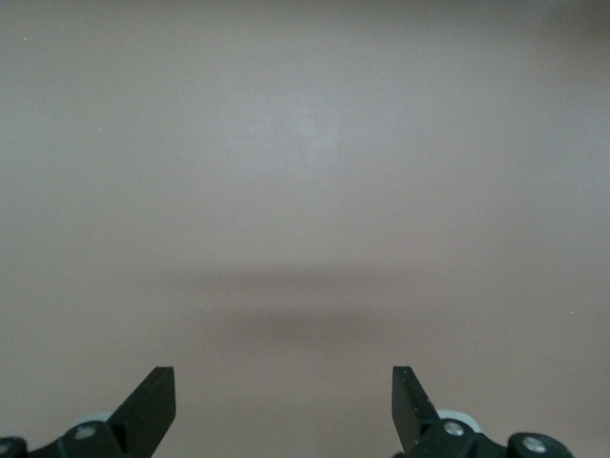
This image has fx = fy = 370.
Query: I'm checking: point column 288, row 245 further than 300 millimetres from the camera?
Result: Yes
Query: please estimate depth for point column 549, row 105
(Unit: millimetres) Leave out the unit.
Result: 582
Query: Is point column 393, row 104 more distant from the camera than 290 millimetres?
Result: Yes
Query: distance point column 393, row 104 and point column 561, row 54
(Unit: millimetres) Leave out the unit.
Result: 274
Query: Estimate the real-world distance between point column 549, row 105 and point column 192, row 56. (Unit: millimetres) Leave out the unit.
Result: 566
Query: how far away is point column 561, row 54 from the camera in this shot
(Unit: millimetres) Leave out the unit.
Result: 572
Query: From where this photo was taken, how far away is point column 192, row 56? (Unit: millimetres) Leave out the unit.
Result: 564
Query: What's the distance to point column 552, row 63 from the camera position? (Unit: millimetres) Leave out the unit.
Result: 574
